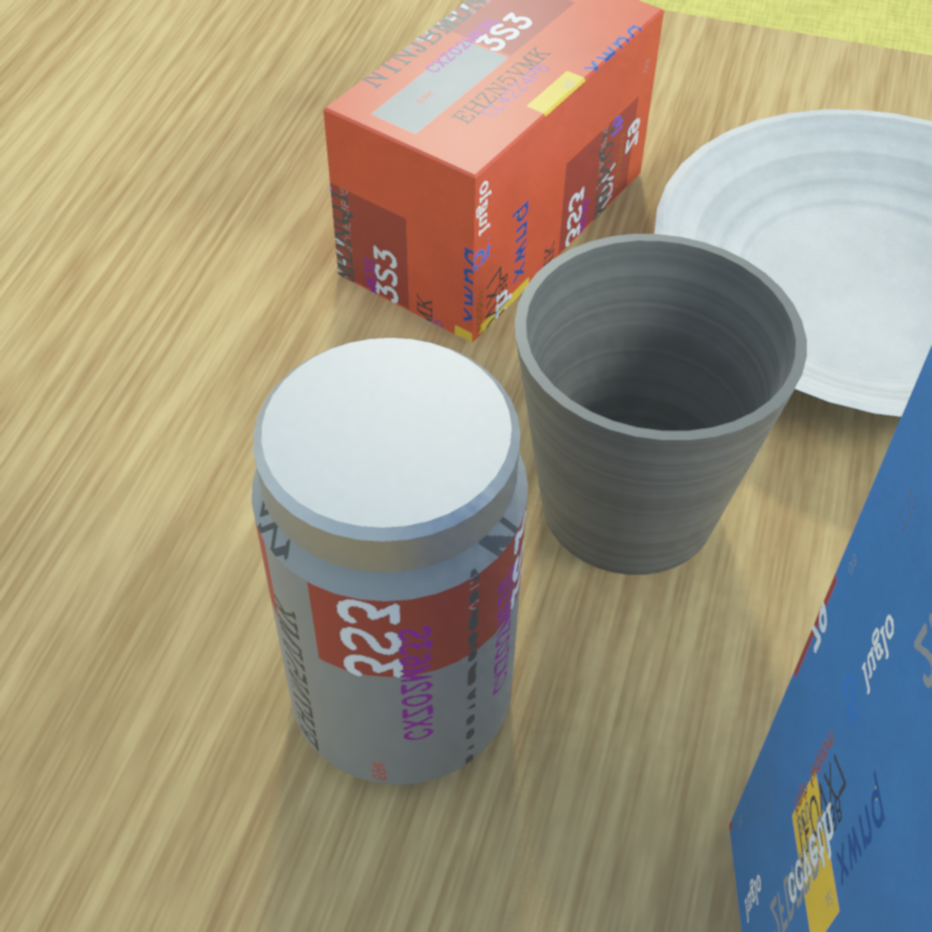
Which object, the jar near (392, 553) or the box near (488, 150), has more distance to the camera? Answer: The box.
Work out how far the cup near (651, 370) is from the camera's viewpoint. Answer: 395 mm.
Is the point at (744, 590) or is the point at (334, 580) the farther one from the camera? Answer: The point at (744, 590).
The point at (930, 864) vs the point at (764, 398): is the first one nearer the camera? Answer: Yep.
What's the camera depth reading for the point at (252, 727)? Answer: 350 mm.
